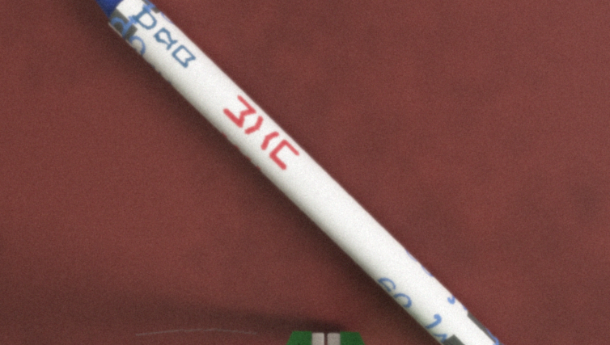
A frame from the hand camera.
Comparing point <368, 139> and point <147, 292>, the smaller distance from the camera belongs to point <368, 139>.
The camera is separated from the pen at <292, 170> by 97 millimeters.
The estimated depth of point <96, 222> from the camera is 121 millimeters.
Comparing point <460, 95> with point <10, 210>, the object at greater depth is point <10, 210>.
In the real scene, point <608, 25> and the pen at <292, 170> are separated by 50 millimeters, point to point.
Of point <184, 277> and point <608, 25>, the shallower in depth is point <608, 25>.
